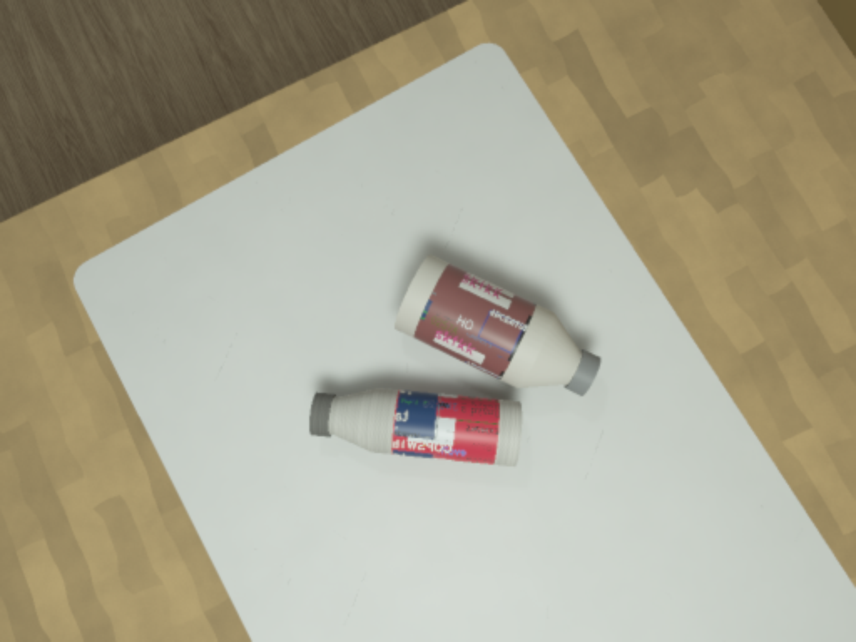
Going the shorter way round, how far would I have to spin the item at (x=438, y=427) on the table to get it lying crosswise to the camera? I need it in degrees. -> 6°
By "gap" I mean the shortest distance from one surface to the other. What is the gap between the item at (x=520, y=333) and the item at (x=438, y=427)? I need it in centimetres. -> 0.9 cm
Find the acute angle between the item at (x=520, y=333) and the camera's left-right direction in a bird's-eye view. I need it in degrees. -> 26°
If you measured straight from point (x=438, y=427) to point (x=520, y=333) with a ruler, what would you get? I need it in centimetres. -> 8.2 cm
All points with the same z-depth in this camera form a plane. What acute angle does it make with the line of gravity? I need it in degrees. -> 81°
